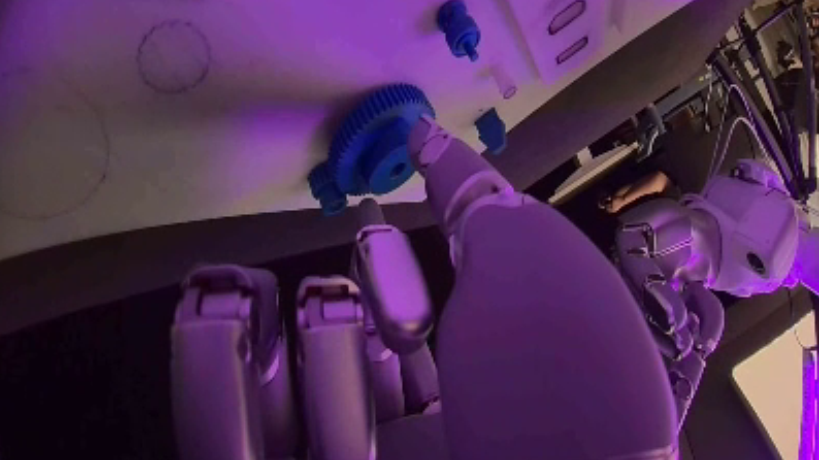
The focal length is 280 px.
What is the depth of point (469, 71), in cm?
14.0
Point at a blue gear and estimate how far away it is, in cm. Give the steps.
Position in the image: (380, 139)
Edge pixels: (339, 185), (426, 98)
Size in pixels = √((426 − 339)² + (185 − 98)²) = 123 px
True size ≈ 5.7 cm
Depth = focal length × true size / size in pixels = 280 × 5.7 / 123 = 13.0 cm
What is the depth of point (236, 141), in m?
0.092
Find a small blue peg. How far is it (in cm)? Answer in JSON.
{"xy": [456, 27], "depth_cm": 9.4}
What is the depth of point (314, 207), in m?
0.183
